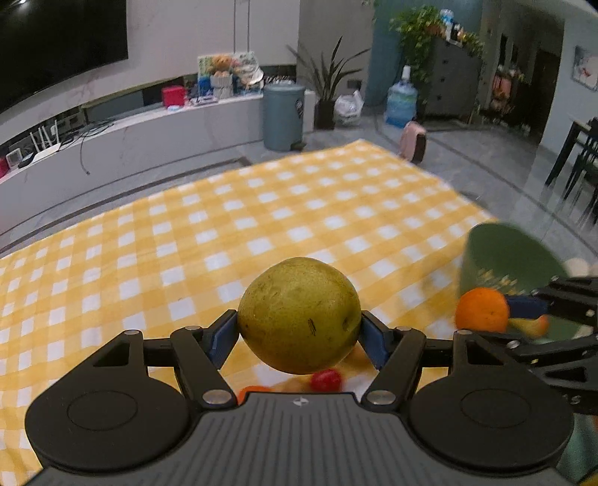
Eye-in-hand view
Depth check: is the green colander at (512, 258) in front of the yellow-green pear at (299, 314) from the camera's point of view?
No.

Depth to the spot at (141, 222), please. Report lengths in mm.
414 mm.

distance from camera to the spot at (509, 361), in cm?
6.2 cm.

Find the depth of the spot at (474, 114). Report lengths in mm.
2895 mm.

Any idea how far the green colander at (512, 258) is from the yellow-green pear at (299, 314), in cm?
38.1 cm.

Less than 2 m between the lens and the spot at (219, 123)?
Yes.

